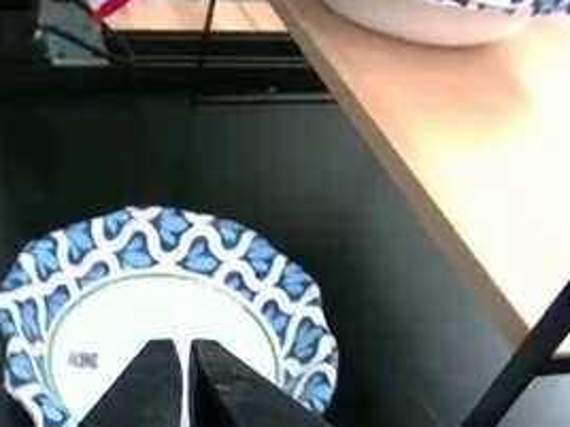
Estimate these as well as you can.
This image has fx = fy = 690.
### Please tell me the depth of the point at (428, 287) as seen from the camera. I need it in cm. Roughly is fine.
~49 cm

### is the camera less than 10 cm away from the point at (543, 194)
Nope

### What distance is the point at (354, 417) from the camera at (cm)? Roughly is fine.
~39 cm

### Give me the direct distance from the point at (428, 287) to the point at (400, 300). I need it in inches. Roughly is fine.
~1 in

